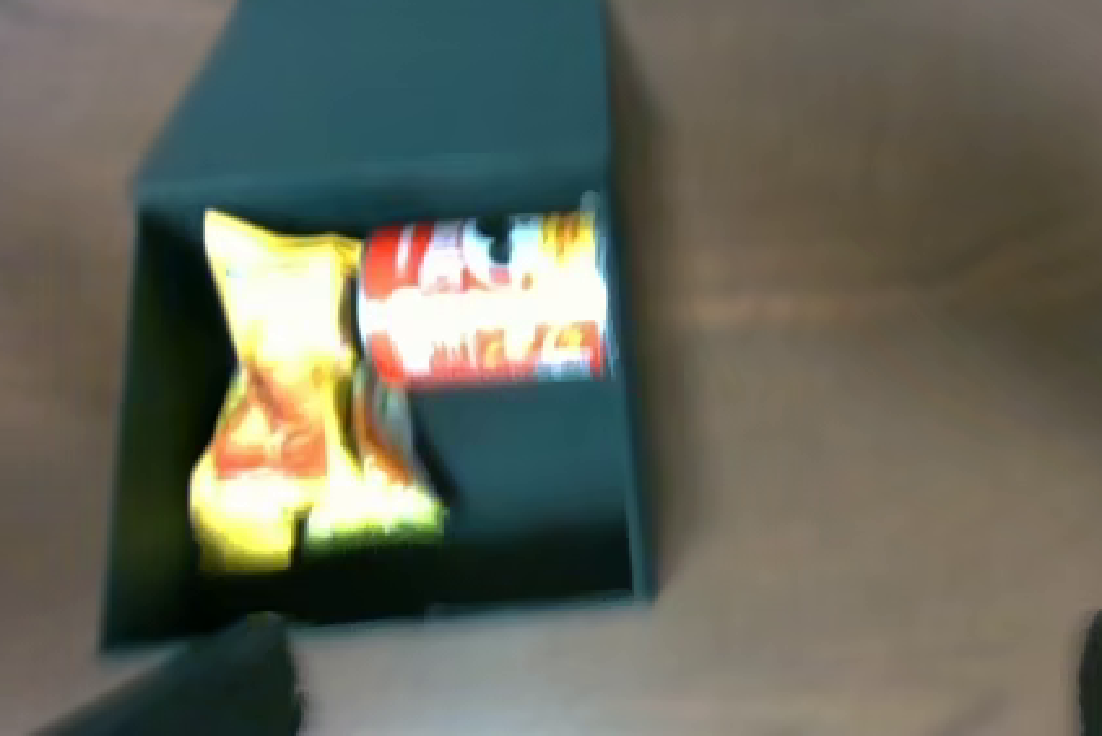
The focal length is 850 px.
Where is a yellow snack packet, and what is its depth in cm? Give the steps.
Position in the image: (287, 477)
Endpoints: (251, 226), (323, 543)
Span in pixels = sqrt((323 - 251)^2 + (543 - 226)^2) = 325 px
Physical span ≈ 13.4 cm
Depth = focal length * physical span / span in pixels = 850 * 13.4 / 325 = 35.0 cm
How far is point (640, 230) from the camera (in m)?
0.426
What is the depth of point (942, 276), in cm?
41.9
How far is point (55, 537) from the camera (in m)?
0.382
